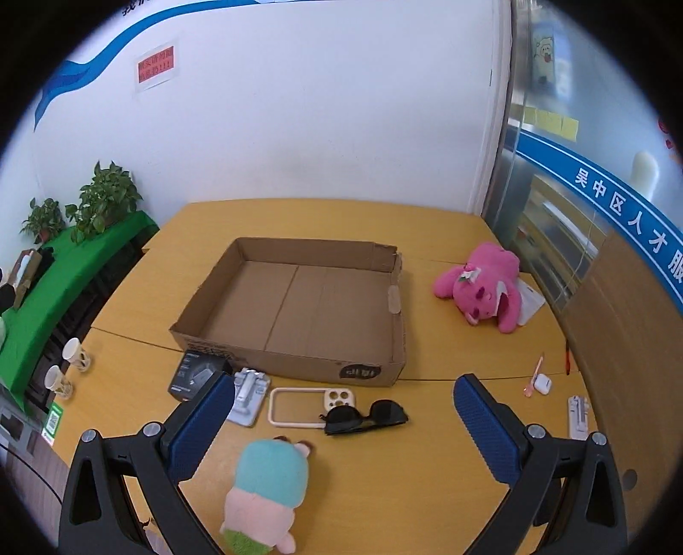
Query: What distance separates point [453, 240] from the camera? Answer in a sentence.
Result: Seen from the camera, point [453, 240] lies at a depth of 794mm.
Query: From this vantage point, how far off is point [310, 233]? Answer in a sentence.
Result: As far as I can tell, point [310, 233] is 813mm from the camera.
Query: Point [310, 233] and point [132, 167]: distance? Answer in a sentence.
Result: Going straight from point [310, 233] to point [132, 167] covers 1005mm.
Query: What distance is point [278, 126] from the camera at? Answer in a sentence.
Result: Relative to the camera, point [278, 126] sits at a depth of 803mm.
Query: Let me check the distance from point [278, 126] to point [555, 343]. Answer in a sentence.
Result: The direct distance between point [278, 126] and point [555, 343] works out to 1114mm.
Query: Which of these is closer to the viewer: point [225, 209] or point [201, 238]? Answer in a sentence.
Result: Comparing point [225, 209] and point [201, 238], the smaller distance from the camera belongs to point [201, 238].
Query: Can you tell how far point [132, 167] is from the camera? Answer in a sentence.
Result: The distance from the camera to point [132, 167] is 852mm.
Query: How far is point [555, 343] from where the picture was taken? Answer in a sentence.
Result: Point [555, 343] is at a depth of 485mm.
